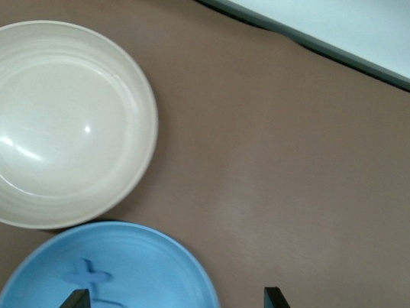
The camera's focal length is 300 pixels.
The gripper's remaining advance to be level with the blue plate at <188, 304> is 120 millimetres.
